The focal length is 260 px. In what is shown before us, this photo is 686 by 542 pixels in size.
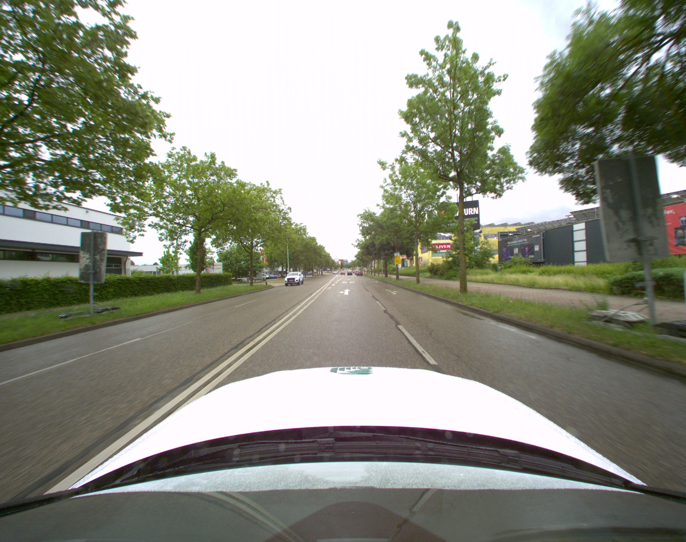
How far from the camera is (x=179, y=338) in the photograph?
6388mm

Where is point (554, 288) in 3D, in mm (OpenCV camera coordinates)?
(11442, 1064, 14235)

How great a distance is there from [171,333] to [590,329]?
10184 millimetres

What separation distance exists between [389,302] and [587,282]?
9711 mm

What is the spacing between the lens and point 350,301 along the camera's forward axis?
12862 mm

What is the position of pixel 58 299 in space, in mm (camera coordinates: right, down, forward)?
(-15267, 1564, 13533)

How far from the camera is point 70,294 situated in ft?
46.1

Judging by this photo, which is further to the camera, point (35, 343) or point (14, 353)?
point (35, 343)

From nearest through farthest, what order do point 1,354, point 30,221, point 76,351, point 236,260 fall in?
point 76,351 < point 1,354 < point 30,221 < point 236,260

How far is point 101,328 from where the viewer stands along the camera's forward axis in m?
9.04

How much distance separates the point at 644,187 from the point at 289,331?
8196mm

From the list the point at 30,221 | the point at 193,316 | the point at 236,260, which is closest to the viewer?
the point at 193,316

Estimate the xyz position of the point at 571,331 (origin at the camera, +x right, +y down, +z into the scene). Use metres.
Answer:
(4.88, 1.33, 5.61)

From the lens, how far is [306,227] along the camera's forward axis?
55248mm

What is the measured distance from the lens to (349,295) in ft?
52.3

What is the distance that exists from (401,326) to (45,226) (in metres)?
37.0

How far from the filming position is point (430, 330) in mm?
6553

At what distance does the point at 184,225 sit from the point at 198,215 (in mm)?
2671

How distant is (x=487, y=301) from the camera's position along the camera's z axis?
9695 mm

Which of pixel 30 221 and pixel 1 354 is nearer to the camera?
pixel 1 354

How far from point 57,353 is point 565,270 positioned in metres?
23.5

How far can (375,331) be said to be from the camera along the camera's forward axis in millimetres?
6548
